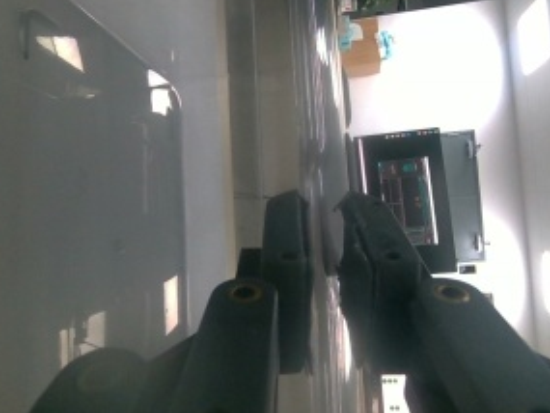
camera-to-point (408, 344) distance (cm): 7
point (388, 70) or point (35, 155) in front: point (35, 155)
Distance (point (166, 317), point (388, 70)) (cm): 403
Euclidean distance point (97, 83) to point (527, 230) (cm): 420
